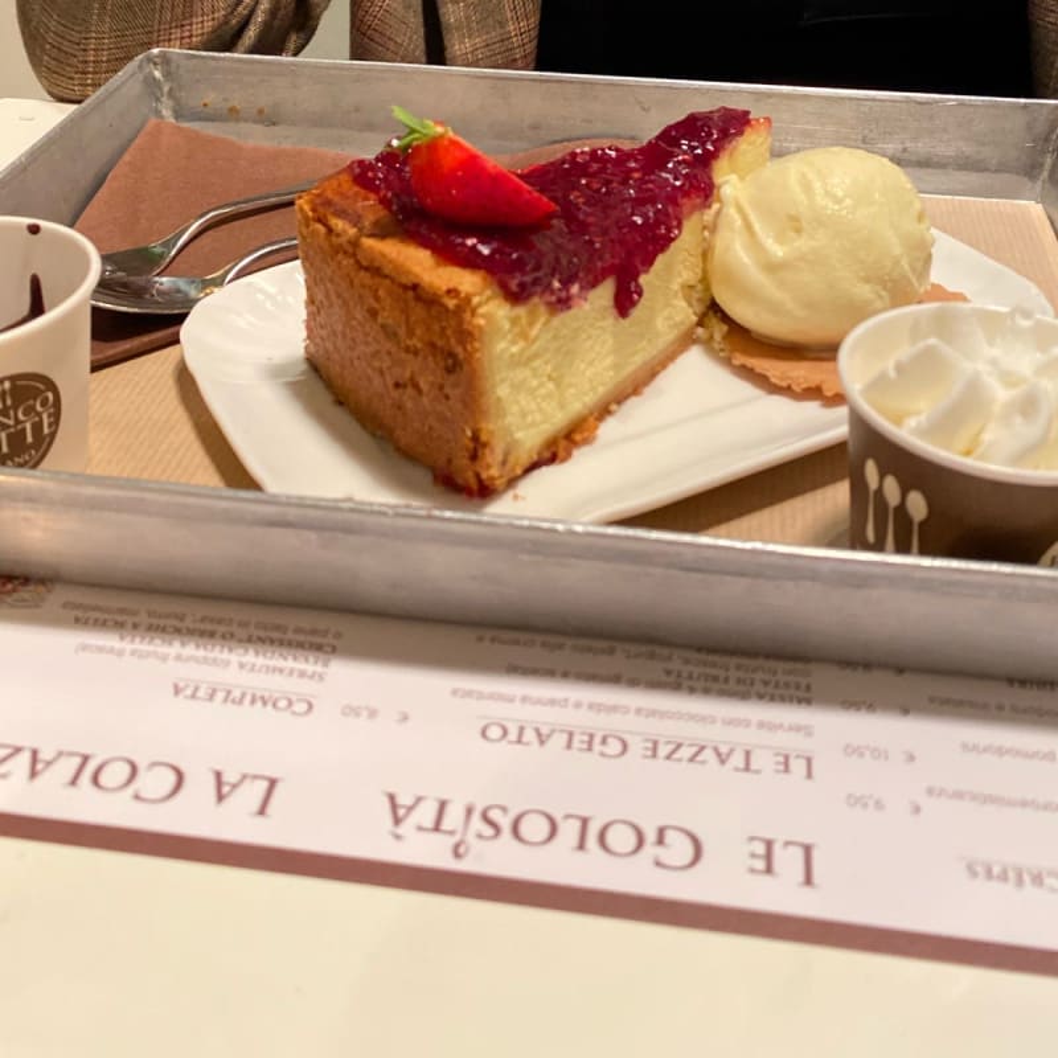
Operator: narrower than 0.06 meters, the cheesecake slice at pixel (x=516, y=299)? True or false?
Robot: False
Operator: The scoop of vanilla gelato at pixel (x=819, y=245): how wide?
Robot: For the scoop of vanilla gelato at pixel (x=819, y=245), the width is 0.057 meters.
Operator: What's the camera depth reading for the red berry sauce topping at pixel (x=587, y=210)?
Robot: In camera coordinates, the red berry sauce topping at pixel (x=587, y=210) has a depth of 0.419 meters.
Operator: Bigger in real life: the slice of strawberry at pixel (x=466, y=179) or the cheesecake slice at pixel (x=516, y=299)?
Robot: Of the slice of strawberry at pixel (x=466, y=179) and the cheesecake slice at pixel (x=516, y=299), the one you would call bigger is the cheesecake slice.
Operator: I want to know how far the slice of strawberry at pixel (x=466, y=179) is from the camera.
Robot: The distance from the camera to the slice of strawberry at pixel (x=466, y=179) is 0.391 meters.
